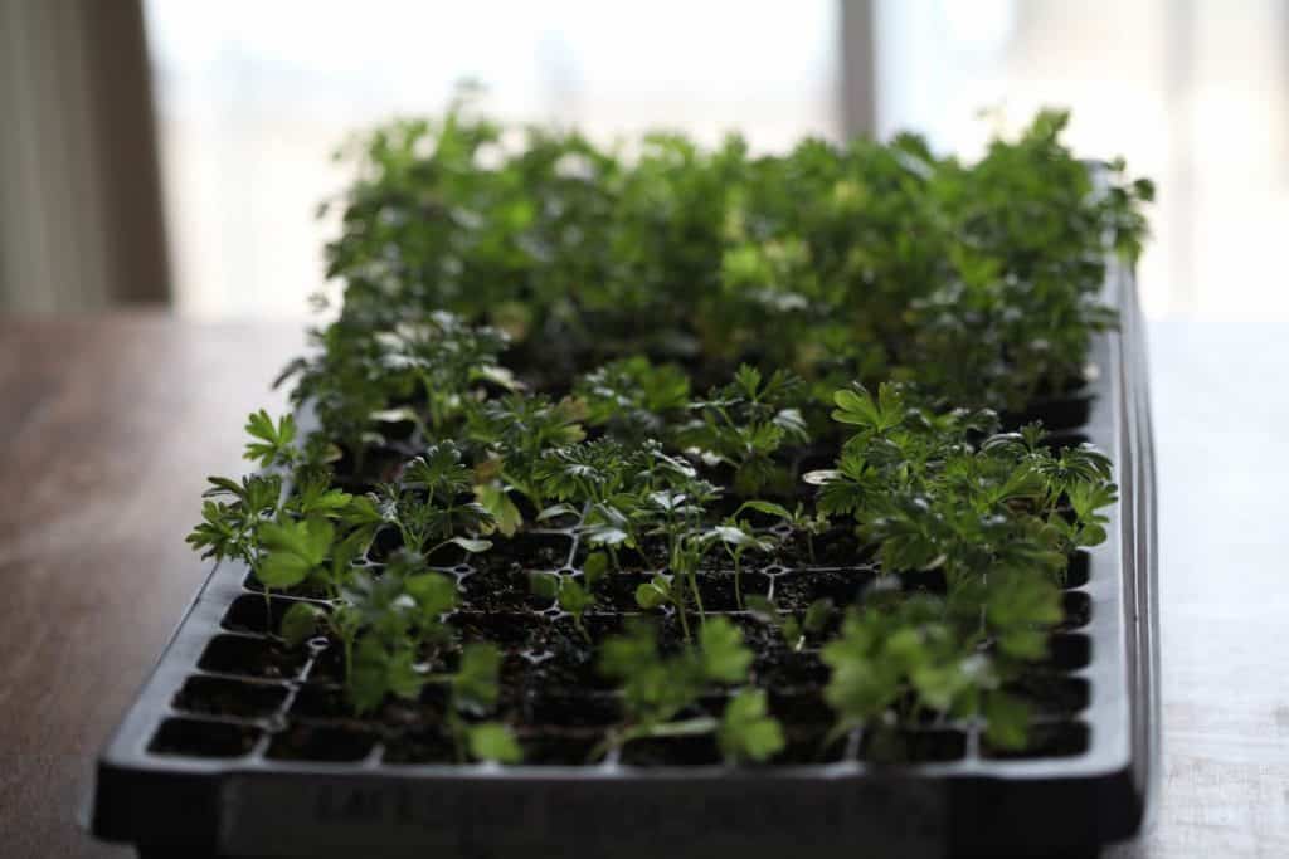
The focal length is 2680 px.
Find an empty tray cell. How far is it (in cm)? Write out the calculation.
Location: (229, 697)
Edges: (174, 696), (285, 699)
Span in pixels = sqrt((285 - 174)^2 + (699 - 696)^2) = 111 px
True span ≈ 3.3 cm
Distance from the camera = focal length * true span / span in pixels = 2680 * 3.3 / 111 = 79.7 cm
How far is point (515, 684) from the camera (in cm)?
81.2
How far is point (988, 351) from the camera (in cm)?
104.4
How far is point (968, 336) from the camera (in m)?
1.06
